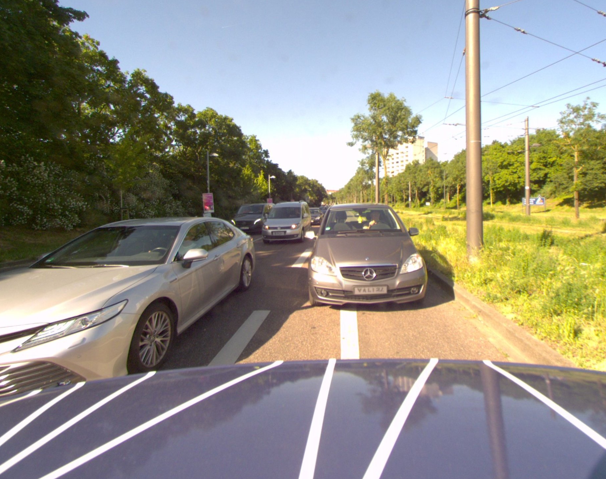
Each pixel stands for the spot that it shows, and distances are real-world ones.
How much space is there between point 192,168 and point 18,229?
15.5m

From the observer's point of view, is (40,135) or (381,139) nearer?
(40,135)

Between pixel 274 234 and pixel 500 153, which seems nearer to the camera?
pixel 274 234

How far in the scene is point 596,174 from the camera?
2838 centimetres

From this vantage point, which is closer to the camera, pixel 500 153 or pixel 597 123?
pixel 597 123

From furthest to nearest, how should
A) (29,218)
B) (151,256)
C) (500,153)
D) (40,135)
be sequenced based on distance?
(500,153)
(29,218)
(40,135)
(151,256)

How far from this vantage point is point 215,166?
1389 inches

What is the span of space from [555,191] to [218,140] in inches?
1605

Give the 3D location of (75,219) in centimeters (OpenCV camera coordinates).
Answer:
(-1121, -110, 1625)

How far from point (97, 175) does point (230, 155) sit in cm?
1136

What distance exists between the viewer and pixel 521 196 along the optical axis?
46.1 meters

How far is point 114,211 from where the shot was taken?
1980cm

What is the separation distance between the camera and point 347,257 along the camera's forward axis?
448 cm

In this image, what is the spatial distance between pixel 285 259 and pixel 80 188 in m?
14.9

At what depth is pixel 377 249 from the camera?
4492mm

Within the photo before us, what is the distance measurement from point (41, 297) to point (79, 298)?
0.37 m

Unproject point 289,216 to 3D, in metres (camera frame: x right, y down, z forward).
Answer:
(-0.63, -1.22, 15.70)

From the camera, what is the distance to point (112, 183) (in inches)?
728

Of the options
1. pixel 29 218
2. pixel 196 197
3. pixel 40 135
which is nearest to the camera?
pixel 40 135

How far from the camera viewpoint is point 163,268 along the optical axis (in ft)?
13.3

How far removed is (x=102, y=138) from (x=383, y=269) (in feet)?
77.4

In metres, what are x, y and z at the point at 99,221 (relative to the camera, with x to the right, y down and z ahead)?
(-11.49, -1.10, 18.55)

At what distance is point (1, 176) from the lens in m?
14.9
